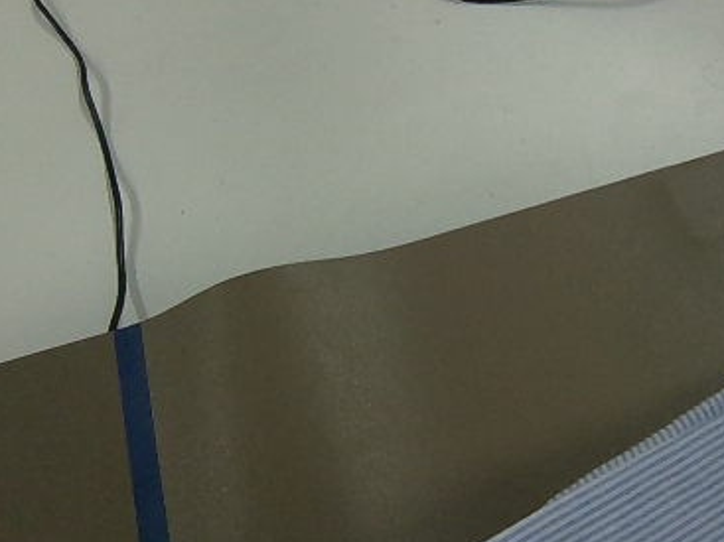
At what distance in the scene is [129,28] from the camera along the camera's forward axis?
563 mm

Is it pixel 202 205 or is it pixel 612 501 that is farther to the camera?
pixel 202 205

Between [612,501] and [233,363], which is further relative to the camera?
[233,363]

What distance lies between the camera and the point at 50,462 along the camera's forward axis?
31.5 centimetres

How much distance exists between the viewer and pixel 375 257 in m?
0.329

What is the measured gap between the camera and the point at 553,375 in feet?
0.978

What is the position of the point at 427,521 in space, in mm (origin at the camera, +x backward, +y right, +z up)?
(-283, 20, -77)

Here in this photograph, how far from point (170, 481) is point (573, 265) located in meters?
0.153

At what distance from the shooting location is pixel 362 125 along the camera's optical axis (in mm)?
496

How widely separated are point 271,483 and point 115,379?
0.230 feet

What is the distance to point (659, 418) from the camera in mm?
285

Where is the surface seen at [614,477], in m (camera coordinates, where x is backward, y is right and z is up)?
(-0.264, 0.074, -0.061)

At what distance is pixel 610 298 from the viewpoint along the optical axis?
1.008ft

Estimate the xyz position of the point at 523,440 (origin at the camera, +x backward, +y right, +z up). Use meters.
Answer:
(-0.290, 0.052, -0.054)

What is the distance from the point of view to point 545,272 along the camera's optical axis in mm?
316

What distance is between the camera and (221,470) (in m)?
0.302

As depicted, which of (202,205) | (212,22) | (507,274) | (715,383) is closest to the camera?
(715,383)

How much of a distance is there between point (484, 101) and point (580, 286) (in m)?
0.204

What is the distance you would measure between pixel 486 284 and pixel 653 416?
0.072 m

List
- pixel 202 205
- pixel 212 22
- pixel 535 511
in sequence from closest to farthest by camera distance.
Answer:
pixel 535 511 < pixel 202 205 < pixel 212 22

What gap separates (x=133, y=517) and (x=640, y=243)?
0.192m

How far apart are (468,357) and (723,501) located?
91 mm

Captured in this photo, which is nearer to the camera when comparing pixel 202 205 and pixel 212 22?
pixel 202 205
